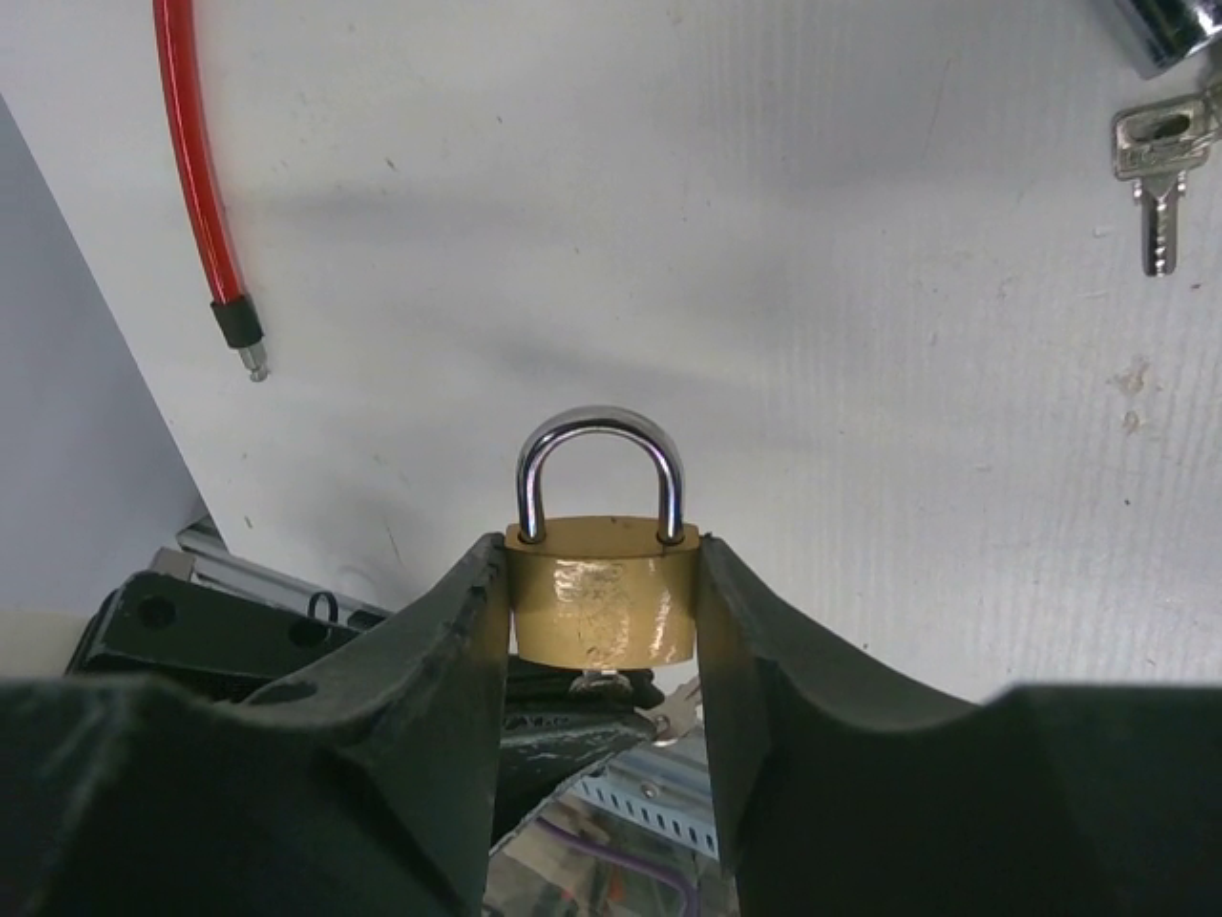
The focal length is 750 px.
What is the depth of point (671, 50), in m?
0.220
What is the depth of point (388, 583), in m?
0.466
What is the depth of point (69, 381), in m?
0.532
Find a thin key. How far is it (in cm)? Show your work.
Pixel: (1159, 142)
Opposite edges: (1162, 104), (1162, 276)
Size in pixels = 276 − 104 = 172 px
Actual size ≈ 4.0 cm
Depth = focal length × actual size ÷ size in pixels = 750 × 4.0 ÷ 172 = 17.4 cm
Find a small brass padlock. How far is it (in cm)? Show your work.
Pixel: (600, 583)
Opposite edges: (506, 537), (699, 537)
Size in pixels = 699 − 506 = 193 px
Actual size ≈ 3.7 cm
Depth = focal length × actual size ÷ size in pixels = 750 × 3.7 ÷ 193 = 14.4 cm
